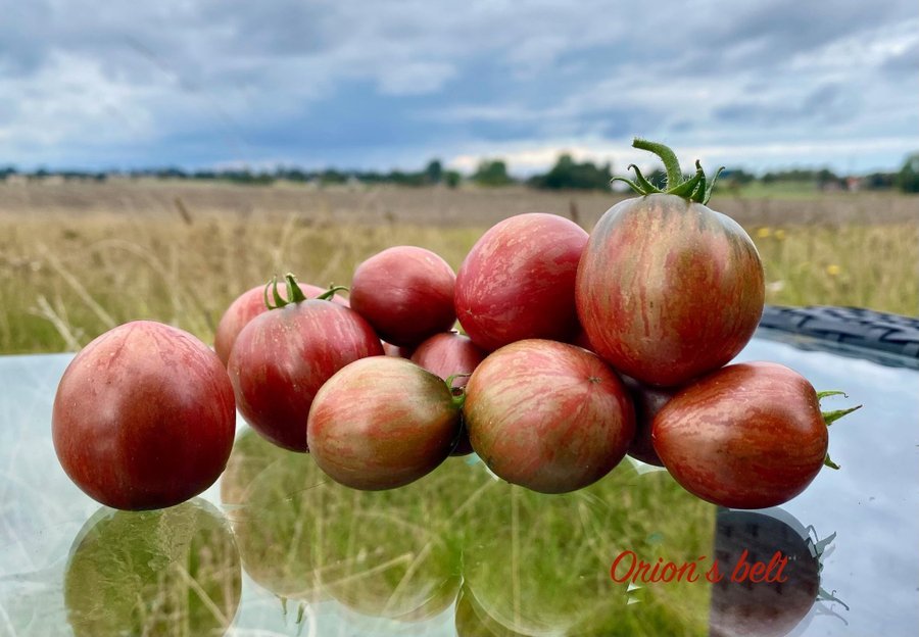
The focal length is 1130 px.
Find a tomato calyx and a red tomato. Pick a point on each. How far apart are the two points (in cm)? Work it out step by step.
Tomato calyx: pixel (673, 176), depth ≈ 30.7 cm
Red tomato: pixel (668, 288), depth ≈ 29.0 cm
Difference in the image plane ≈ 3.1 cm
Depth difference = 30.7 − 29.0 = 1.7 cm
Distance = √(difference in the image plane² + depth difference²) = √(3.1² + 1.7²) = 3.5 cm
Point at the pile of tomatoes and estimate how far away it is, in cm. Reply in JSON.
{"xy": [481, 385], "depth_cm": 30.7}
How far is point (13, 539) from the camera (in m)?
0.328
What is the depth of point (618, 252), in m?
0.297
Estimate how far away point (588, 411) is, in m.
0.295
